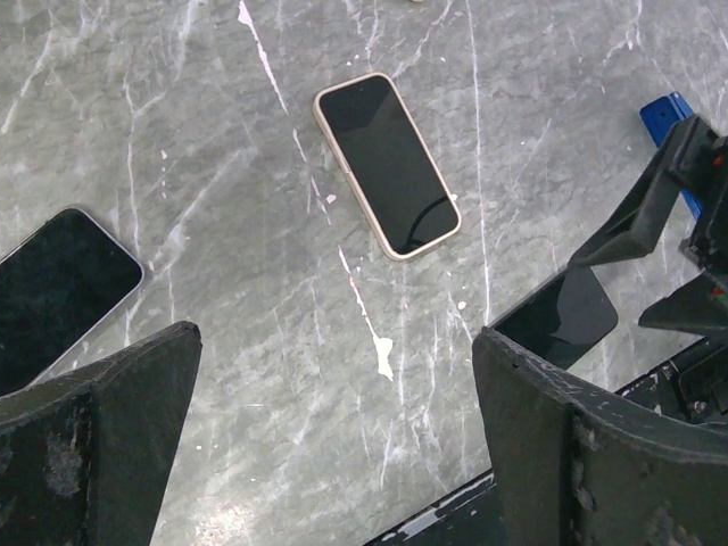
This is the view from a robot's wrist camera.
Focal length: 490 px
Would you disagree or agree with calling it a mistake to say the bare black phone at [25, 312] is left of the gripper from the camera's view?
Options: disagree | agree
disagree
Sliding the bare black phone straight sideways out of the frame, which way is the longer trip, left or right?
Options: left | right
right
